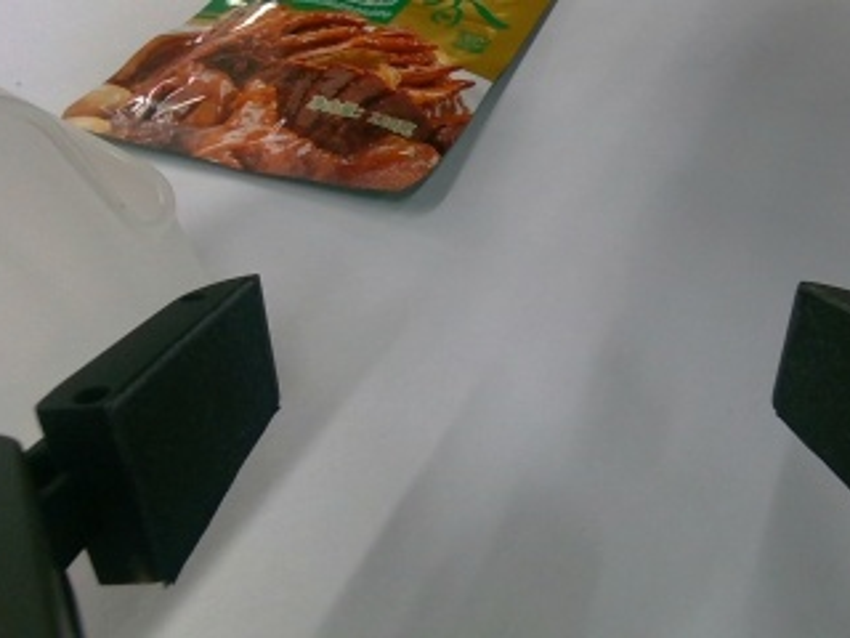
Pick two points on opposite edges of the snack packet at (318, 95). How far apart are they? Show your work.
Physical size ~ 16.8 cm
Edges: (83, 95), (482, 95)
Size in pixels = 482 - 83 = 399 px
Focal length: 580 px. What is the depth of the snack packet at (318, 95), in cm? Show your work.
Depth = focal length * physical size / size in pixels = 580 * 16.8 / 399 = 24.4 cm
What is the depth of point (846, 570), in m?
0.126
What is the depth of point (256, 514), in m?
0.138
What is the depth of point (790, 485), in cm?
13.8
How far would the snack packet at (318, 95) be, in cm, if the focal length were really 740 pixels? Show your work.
Depth = focal length * physical size / size in pixels = 740 * 16.8 / 399 = 31.2 cm
